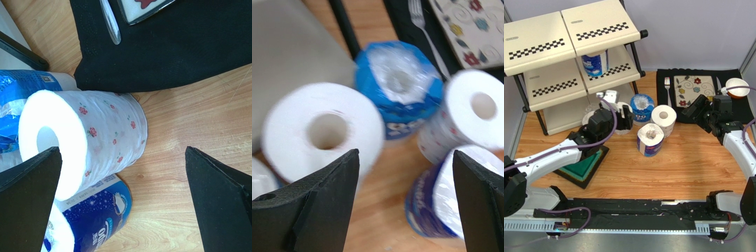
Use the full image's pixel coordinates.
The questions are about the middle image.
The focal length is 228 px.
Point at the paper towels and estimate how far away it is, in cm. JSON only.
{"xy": [324, 131], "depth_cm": 22.1}
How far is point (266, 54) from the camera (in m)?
0.329
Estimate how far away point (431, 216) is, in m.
0.236
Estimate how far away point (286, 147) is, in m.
0.203
